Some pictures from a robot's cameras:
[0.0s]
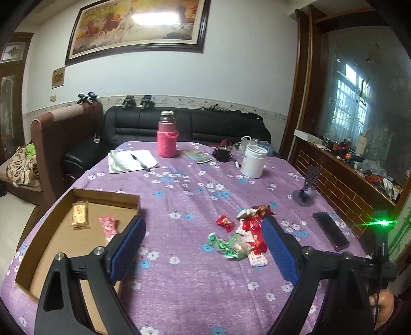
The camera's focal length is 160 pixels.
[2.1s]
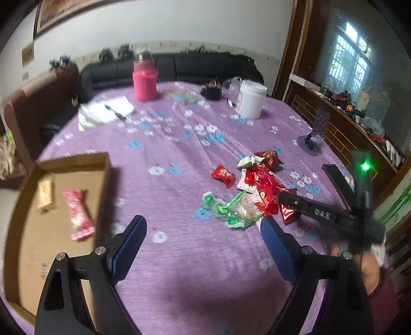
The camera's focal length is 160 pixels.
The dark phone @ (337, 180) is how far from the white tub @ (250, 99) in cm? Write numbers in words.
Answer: thirty-four centimetres
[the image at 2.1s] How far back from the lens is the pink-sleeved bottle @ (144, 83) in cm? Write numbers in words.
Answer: forty-two centimetres
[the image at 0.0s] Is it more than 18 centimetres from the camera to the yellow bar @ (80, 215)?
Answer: yes
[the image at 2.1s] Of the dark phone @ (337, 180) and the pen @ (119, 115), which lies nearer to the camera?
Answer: the dark phone
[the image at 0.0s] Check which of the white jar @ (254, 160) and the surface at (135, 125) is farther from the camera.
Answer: the surface at (135, 125)
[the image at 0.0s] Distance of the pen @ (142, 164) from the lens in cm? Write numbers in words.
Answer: fifty-four centimetres
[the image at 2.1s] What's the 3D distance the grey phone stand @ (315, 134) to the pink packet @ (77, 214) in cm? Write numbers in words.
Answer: fifty-five centimetres
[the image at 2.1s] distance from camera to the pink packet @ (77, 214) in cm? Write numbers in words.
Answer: seventeen centimetres
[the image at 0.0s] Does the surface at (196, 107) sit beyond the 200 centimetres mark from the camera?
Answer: no
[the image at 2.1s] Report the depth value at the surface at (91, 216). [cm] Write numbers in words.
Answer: eighteen centimetres
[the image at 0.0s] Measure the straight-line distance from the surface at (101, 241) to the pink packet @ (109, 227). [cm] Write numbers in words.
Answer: four centimetres
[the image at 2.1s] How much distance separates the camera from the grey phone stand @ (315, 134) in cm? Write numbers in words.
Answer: thirty-five centimetres
